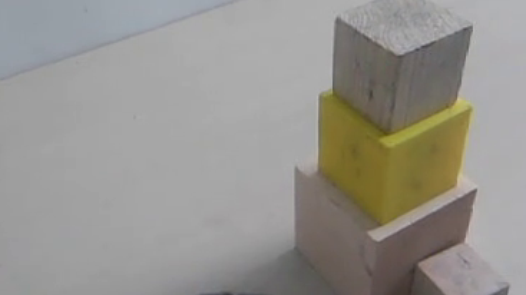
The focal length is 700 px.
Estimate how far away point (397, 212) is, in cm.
37.4
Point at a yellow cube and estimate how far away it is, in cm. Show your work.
Position in the image: (390, 173)
Opposite edges: (319, 154), (461, 163)
Size in pixels = sqrt((461 - 319)^2 + (163 - 154)^2) = 142 px
Physical size ≈ 7.5 cm
Distance from the camera = focal length * physical size / size in pixels = 700 * 7.5 / 142 = 37.0 cm
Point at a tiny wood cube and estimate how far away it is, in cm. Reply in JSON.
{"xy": [457, 292], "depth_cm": 38.8}
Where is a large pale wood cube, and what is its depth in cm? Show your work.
Position in the image: (400, 52)
Opposite edges: (334, 48), (460, 75)
Size in pixels = sqrt((460 - 334)^2 + (75 - 48)^2) = 129 px
Physical size ≈ 6.2 cm
Distance from the camera = focal length * physical size / size in pixels = 700 * 6.2 / 129 = 33.6 cm
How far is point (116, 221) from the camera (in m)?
0.488
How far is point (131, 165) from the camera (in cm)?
52.9
